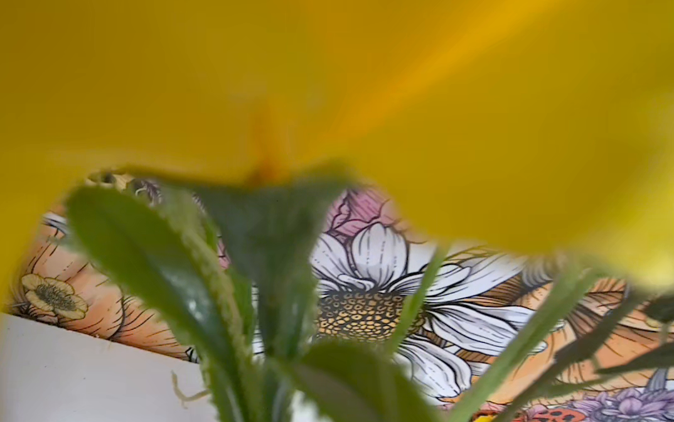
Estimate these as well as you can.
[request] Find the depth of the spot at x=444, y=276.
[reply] Approx. 353 mm
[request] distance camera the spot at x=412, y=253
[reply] Approx. 336 mm
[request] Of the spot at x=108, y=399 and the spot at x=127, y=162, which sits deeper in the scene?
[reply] The spot at x=108, y=399
